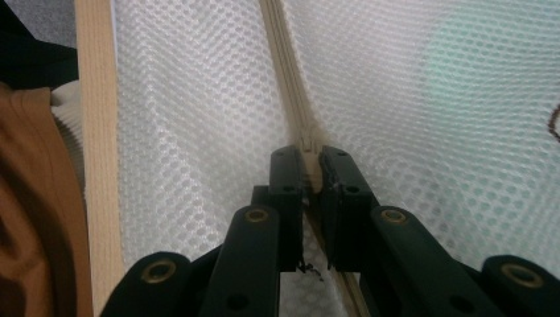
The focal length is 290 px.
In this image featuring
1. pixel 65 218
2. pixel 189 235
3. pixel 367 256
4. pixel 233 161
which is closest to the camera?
pixel 367 256

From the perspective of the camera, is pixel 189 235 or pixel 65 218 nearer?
pixel 189 235

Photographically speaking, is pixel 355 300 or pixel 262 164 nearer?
pixel 355 300

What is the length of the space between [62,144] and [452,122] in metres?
0.217

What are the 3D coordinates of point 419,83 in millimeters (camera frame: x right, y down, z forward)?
(64, -34, 130)

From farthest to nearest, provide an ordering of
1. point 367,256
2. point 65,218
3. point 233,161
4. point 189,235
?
1. point 65,218
2. point 233,161
3. point 189,235
4. point 367,256

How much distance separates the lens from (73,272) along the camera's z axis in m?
0.168

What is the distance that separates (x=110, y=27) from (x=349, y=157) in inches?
6.02

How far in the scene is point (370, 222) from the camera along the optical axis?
70 mm

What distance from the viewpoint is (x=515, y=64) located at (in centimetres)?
12.3

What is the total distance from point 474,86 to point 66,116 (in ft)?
0.758

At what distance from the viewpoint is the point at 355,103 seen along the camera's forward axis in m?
0.128

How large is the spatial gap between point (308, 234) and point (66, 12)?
1.103m

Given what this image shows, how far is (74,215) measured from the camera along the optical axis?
0.172 metres

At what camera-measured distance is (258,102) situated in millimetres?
113

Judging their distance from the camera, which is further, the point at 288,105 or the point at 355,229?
the point at 288,105

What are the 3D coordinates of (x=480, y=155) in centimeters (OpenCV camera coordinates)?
(8.0, -0.2, 11.2)

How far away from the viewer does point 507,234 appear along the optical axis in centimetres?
9.8

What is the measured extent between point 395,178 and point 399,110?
0.033m

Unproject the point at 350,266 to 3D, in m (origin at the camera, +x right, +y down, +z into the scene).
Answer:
(0.020, 0.029, 0.078)

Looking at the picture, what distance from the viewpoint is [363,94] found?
0.425ft

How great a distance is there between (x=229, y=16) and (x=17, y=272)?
172mm

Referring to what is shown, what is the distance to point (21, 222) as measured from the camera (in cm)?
15.7
